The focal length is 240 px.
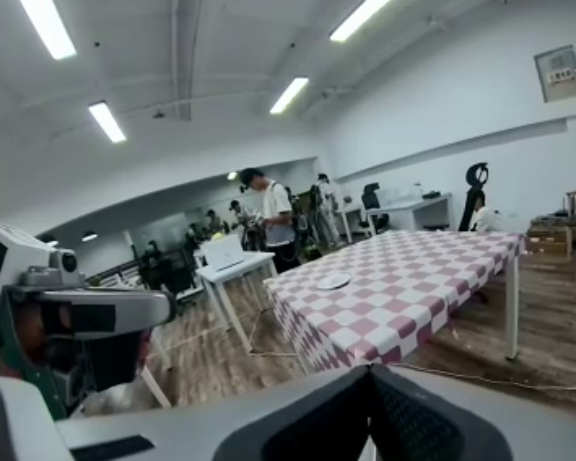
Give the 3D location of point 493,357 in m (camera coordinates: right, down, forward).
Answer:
(1.118, 0.738, 0.955)

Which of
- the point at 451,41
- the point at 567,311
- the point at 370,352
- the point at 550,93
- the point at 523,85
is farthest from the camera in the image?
the point at 451,41

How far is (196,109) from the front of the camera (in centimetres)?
469.3

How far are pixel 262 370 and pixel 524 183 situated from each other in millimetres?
3337

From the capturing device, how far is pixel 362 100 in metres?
4.102

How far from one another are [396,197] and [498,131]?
67.41 inches

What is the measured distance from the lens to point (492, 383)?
31.99 inches

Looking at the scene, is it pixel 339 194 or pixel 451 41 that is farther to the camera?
pixel 339 194

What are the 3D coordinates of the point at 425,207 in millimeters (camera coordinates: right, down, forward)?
(2009, -372, 3261)

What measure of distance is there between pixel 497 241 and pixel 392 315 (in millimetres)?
671

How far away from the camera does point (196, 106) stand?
4.694 metres

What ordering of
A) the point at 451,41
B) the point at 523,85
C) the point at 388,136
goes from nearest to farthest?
1. the point at 523,85
2. the point at 451,41
3. the point at 388,136

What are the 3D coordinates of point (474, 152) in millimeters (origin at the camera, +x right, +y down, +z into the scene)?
(2294, -1079, 2477)

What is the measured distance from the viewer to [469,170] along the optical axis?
1.357 m

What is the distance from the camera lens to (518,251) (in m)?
0.762

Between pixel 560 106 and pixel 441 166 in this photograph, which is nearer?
pixel 560 106

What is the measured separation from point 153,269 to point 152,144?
2255 mm

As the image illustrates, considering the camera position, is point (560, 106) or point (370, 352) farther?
point (560, 106)

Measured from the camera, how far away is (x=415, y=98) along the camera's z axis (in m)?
3.048

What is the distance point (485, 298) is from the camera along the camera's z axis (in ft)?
4.813

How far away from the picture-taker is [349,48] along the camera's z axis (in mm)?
3225

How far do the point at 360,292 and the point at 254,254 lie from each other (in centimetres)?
171.7

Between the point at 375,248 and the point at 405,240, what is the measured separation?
0.632 feet
